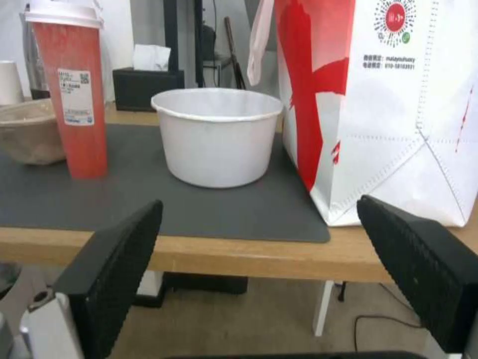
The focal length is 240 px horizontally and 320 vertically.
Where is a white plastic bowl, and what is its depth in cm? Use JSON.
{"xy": [217, 135], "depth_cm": 34.4}
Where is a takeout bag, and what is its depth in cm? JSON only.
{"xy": [393, 106], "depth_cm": 28.5}
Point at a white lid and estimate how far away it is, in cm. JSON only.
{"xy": [63, 15], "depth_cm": 30.7}
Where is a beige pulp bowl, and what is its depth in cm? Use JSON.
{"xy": [27, 130], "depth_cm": 37.2}
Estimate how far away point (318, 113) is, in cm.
31.5
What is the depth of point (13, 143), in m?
0.385
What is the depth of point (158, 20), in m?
0.990
